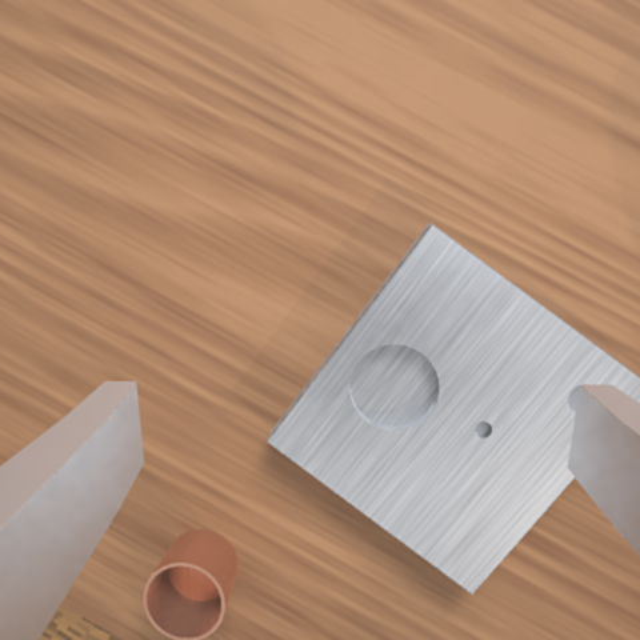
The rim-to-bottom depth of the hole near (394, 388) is 6 mm.
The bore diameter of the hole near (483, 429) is 6 mm.
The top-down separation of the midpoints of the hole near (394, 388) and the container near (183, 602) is 111 mm.
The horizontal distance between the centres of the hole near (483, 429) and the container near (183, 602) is 127 mm.
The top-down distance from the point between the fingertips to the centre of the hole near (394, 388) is 16 mm.
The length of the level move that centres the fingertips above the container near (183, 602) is 108 mm.
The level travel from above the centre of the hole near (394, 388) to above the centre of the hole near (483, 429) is 35 mm.
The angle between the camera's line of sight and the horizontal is 83 degrees.
